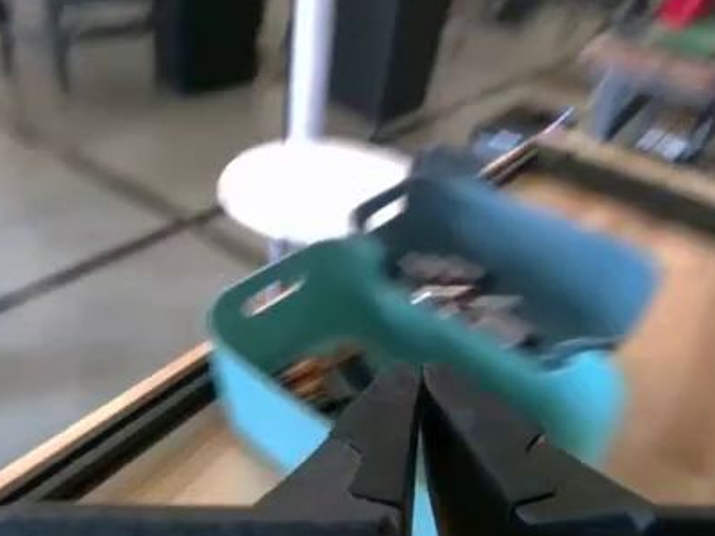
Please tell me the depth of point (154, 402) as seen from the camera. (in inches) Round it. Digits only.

13

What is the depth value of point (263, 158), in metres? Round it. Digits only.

1.15

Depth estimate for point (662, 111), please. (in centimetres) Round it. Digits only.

237

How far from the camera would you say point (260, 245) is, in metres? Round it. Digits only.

2.15

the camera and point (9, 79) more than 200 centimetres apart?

yes

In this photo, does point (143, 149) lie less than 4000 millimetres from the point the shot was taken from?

yes

